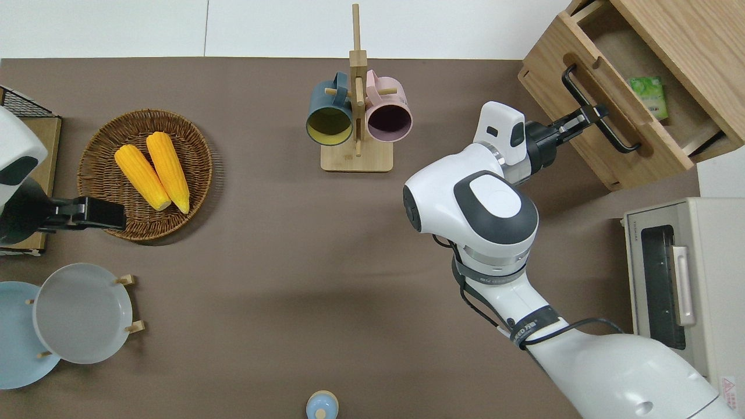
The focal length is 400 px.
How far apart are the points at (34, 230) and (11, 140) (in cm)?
10.7
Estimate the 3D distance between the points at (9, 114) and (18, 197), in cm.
7.8
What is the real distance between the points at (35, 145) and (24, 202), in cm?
7.3
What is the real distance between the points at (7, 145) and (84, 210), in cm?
10.3
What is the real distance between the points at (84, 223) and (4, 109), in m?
0.149
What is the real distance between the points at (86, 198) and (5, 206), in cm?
7.0
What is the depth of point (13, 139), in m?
0.351
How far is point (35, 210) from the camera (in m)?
0.406
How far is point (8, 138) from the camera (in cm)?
35.1
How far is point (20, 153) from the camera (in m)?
0.351
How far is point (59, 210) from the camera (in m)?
0.437
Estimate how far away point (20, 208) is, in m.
0.388
